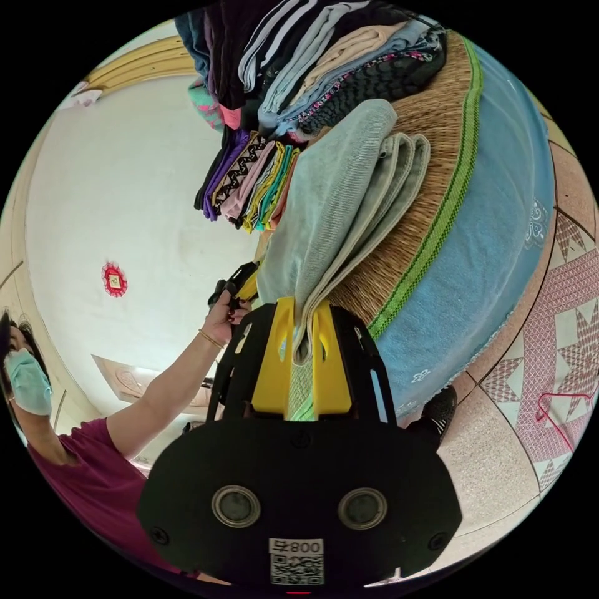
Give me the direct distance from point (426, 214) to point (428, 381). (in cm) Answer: 27.5 cm.
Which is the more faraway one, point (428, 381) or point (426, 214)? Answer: Point (428, 381).
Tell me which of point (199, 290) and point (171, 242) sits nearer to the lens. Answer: Point (171, 242).
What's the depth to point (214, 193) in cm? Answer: 55.6 cm.
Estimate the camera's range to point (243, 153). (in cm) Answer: 51.3 cm.
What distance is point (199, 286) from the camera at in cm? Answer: 137.8 cm.
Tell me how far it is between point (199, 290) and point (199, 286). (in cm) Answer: 3.9 cm.
